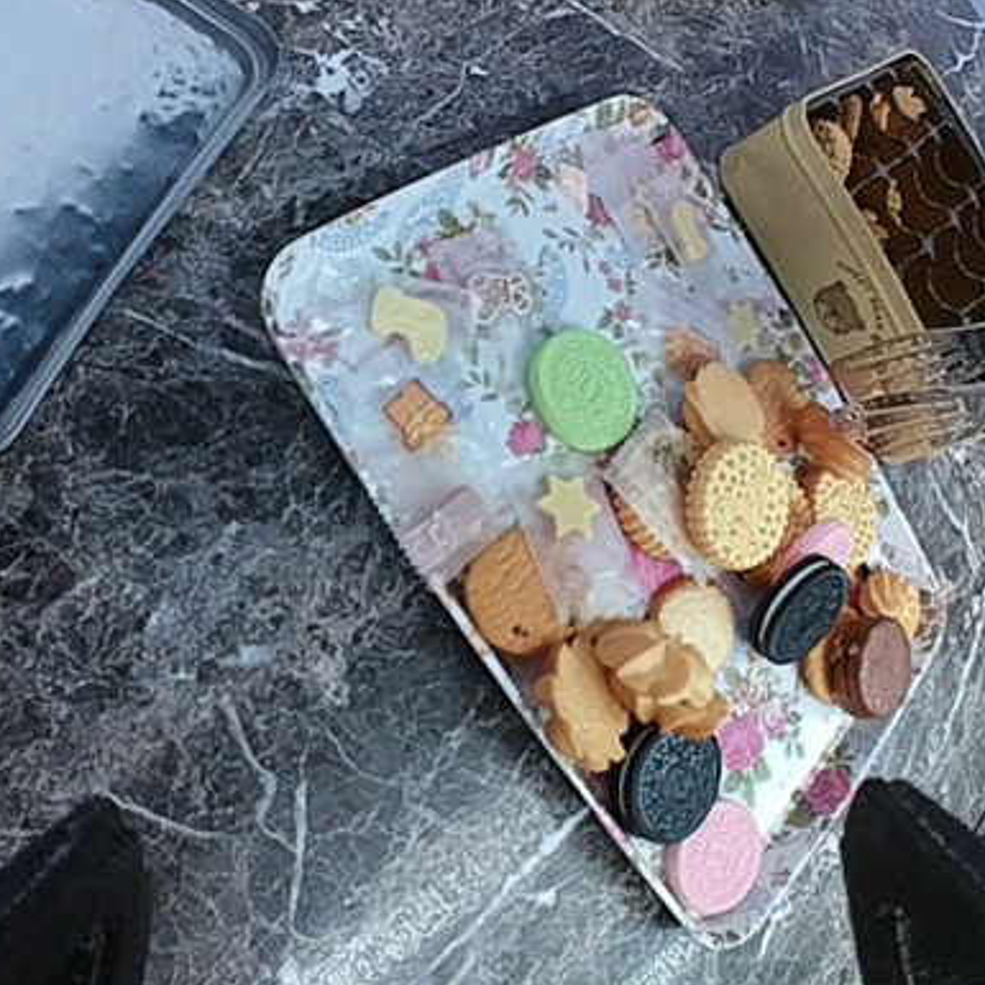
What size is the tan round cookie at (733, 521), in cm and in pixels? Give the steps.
True size ≈ 4.6 cm
Opposite edges: (722, 567), (752, 446)
Size in the image = √((752 − 722)² + (567 − 446)²) = 125 px
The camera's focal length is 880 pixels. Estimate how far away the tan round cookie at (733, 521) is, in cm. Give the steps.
Depth = focal length × true size ÷ size in the image = 880 × 4.6 ÷ 125 = 32.4 cm
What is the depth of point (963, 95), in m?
0.606
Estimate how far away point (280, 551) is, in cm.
25.3
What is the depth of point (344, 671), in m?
0.251
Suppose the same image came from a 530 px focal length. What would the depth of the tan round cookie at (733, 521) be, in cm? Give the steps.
Depth = focal length × true size ÷ size in the image = 530 × 4.6 ÷ 125 = 19.5 cm
